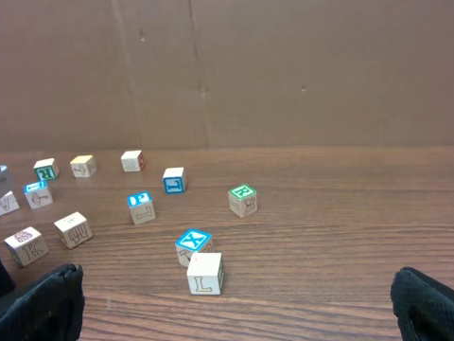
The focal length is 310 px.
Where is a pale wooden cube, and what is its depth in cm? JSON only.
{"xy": [26, 245], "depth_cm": 35.7}
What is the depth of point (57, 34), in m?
0.586
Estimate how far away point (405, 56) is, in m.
0.525
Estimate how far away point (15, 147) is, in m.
0.730
